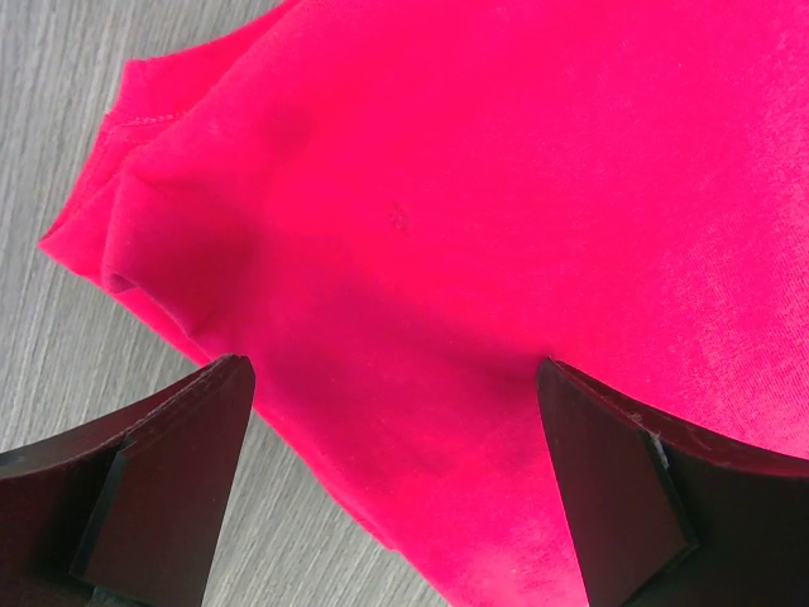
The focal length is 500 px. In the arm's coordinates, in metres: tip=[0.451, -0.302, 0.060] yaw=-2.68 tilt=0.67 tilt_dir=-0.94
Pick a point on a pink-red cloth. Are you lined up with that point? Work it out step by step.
Pink-red cloth: pixel (397, 201)
Spot straight below the gripper: (394, 367)
Offset right in the image ≈ 0.001 m
Offset up in the image ≈ 0.049 m
Image right, in the arm's axes = (cos(yaw), sin(yaw)) = (cos(-2.68), sin(-2.68)) = (-0.895, -0.445)
Image up, in the arm's axes = (-sin(yaw), cos(yaw)) = (0.445, -0.895)
Move = offset right * image right + offset up * image up = 0.001 * (-0.895, -0.445) + 0.049 * (0.445, -0.895) = (0.021, -0.044) m
Goal = tip + move = (0.451, -0.302) + (0.021, -0.044) = (0.472, -0.346) m
Length of the move = sqrt(0.021^2 + (-0.044)^2) = 0.049 m
Lined up (within 0.02 m)? 0.049 >= 0.02, so no
